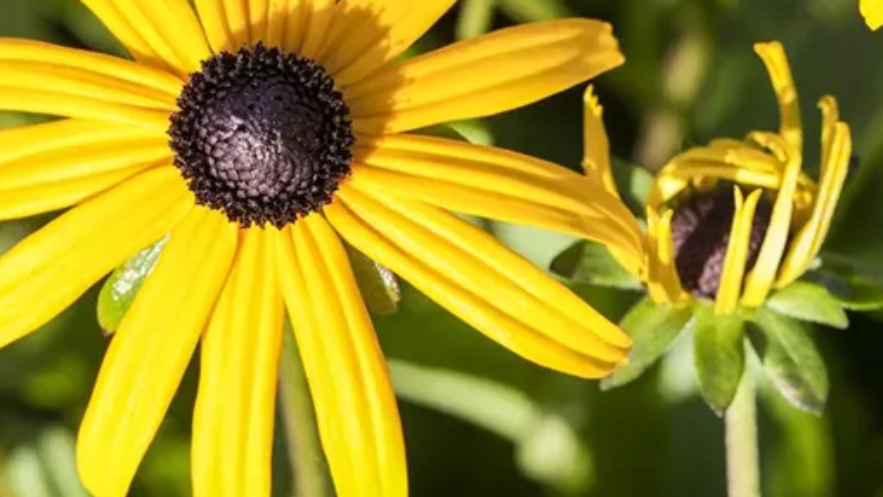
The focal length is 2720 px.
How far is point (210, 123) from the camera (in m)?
0.23
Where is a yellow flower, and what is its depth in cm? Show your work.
Location: (736, 205)
Endpoints: (636, 271), (847, 132)
Size in the image = sqrt((847 - 636)**2 + (271 - 132)**2) = 253 px
Actual size ~ 2.1 cm
Depth = focal length * actual size / size in the image = 2720 * 2.1 / 253 = 22.6 cm
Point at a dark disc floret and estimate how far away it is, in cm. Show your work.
Location: (262, 135)
Endpoints: (186, 83), (336, 187)
Size in the image = sqrt((336 - 186)**2 + (187 - 83)**2) = 183 px
Actual size ~ 1.6 cm
Depth = focal length * actual size / size in the image = 2720 * 1.6 / 183 = 23.8 cm
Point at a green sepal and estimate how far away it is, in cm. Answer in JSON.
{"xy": [719, 355], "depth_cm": 22.7}
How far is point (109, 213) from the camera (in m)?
0.23
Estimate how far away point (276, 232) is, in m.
0.23
